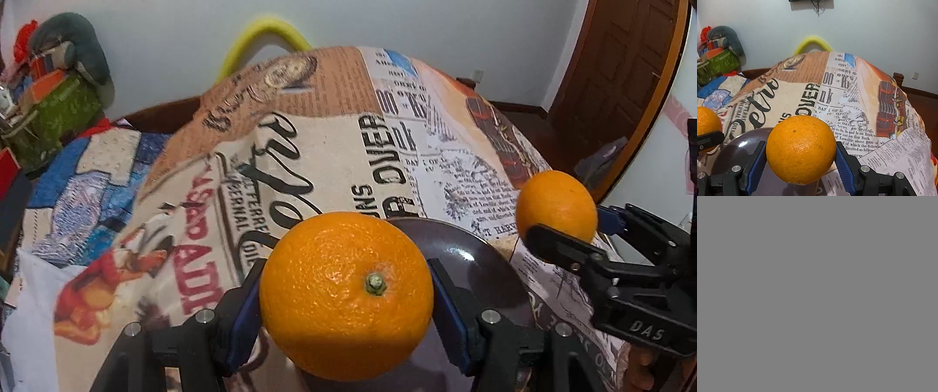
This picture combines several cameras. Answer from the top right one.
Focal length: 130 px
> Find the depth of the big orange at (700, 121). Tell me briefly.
Looks like 10.5 centimeters.
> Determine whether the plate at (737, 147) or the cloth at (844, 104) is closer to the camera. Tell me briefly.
the plate
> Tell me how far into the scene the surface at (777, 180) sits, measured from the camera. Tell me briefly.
Approximately 16.2 centimeters.
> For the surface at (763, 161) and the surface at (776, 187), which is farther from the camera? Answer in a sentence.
The surface at (776, 187) is further away.
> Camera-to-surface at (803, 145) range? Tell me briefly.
About 8.3 centimeters from the camera.
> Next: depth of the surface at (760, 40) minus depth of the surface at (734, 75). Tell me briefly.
About 45.1 centimeters further away.
